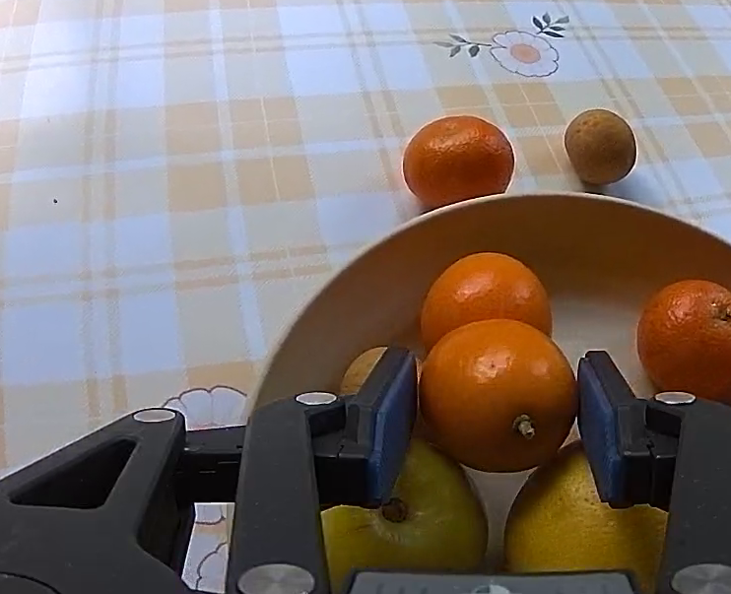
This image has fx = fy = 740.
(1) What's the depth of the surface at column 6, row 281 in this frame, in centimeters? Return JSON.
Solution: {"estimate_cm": 21}
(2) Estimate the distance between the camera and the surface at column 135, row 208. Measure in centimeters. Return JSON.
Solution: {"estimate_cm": 23}
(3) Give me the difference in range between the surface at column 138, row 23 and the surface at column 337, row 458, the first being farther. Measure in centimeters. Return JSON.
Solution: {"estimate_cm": 17}
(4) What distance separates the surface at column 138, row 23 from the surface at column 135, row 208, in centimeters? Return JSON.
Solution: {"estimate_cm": 9}
